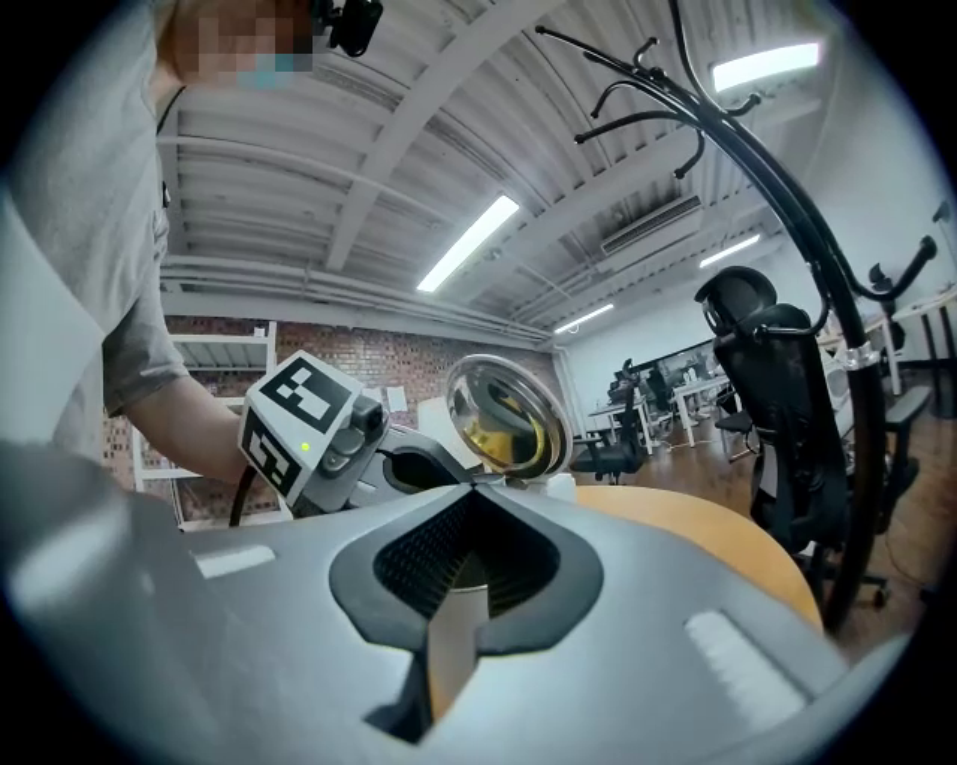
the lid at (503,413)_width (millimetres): 129
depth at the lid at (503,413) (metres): 0.184
